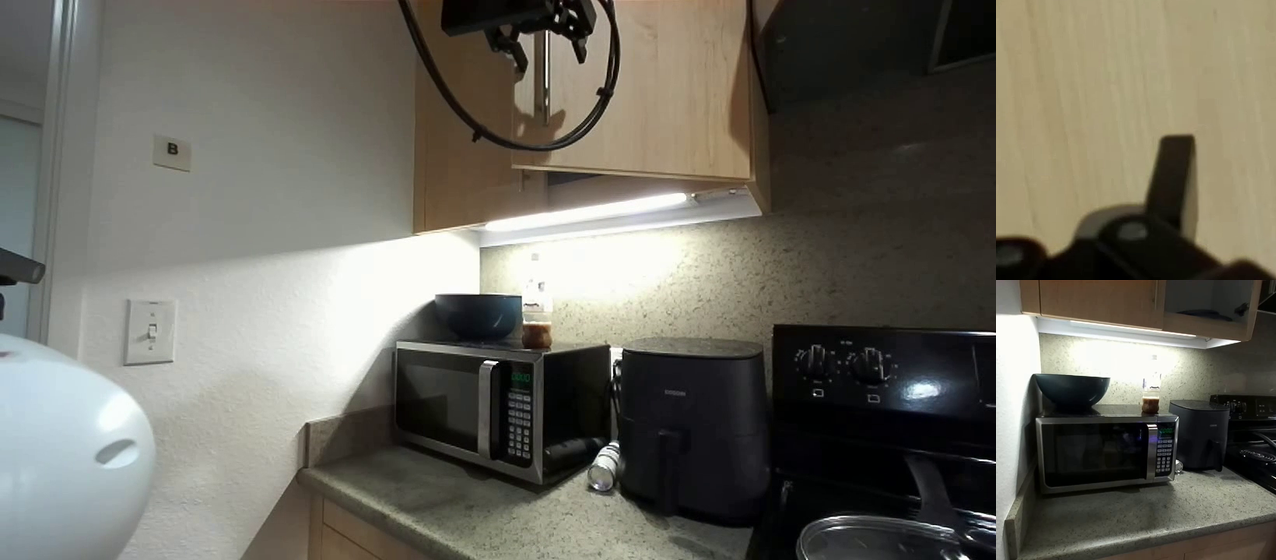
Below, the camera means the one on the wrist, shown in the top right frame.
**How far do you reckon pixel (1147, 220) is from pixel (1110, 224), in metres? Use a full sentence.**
The estimated distance from pixel (1110, 224) to pixel (1147, 220) is 0.006 meters.

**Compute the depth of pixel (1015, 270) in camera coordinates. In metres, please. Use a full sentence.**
Measured from the camera, pixel (1015, 270) is 0.109 meters away.

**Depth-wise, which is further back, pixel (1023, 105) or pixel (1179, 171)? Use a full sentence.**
Measured from the camera, the farther of pixel (1023, 105) and pixel (1179, 171) is pixel (1023, 105).

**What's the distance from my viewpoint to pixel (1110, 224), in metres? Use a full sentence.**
From the lens, pixel (1110, 224) is about 0.119 meters away.

